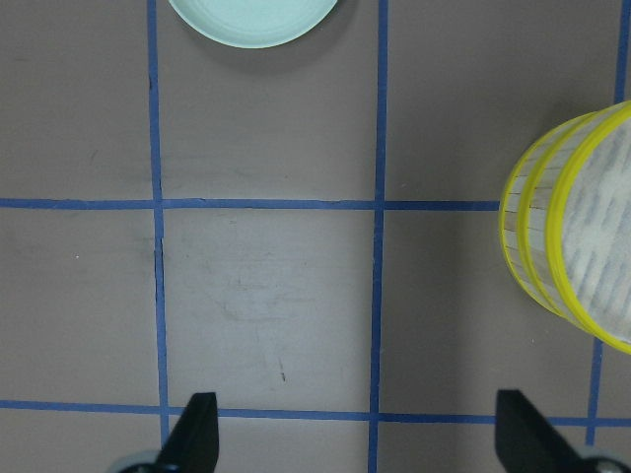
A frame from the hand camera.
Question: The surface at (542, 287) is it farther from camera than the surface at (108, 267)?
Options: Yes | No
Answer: No

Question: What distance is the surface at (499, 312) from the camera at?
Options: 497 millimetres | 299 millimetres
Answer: 497 millimetres

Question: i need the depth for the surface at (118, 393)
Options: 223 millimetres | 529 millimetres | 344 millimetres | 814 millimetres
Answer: 529 millimetres

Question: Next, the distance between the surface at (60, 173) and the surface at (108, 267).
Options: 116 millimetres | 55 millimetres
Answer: 116 millimetres

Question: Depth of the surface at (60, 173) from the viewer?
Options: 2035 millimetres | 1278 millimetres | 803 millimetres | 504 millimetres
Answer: 504 millimetres

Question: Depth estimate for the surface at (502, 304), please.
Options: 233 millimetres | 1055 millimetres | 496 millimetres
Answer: 496 millimetres

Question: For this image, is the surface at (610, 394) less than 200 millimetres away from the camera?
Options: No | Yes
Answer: No

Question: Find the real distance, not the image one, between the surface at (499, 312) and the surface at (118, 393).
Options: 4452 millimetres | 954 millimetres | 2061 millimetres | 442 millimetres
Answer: 442 millimetres

